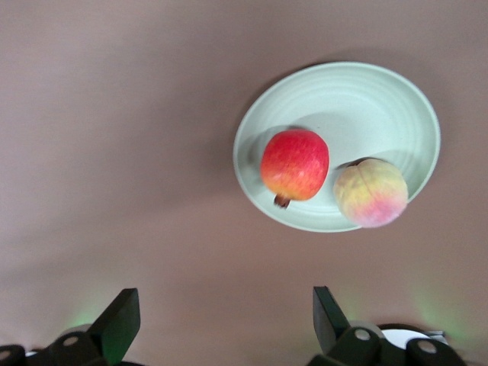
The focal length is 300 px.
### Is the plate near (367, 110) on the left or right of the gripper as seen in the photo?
right

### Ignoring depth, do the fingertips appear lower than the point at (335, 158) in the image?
yes

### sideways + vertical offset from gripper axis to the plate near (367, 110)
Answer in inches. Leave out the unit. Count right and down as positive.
[5.7, -4.8]

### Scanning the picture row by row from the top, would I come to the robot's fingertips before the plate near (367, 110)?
no

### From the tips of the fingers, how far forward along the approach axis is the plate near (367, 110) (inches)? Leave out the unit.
6.7

